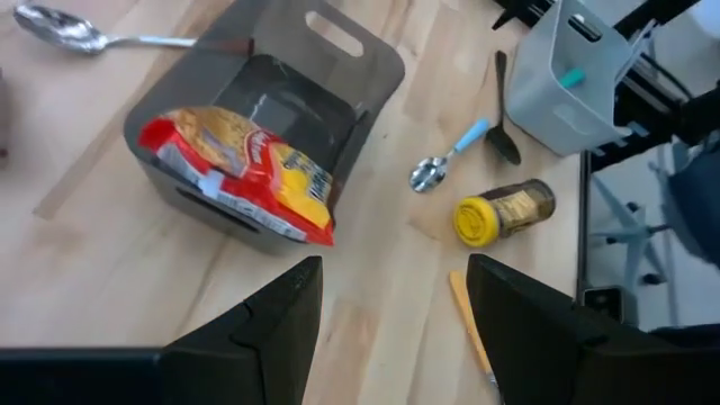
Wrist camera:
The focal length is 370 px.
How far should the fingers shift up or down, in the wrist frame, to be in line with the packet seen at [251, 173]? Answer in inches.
up: 0.2

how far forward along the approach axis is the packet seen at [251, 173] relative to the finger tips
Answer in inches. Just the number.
3.7

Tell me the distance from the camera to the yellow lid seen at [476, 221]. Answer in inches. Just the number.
13.8

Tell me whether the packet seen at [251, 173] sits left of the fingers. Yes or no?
yes

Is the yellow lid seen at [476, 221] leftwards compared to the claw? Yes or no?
no

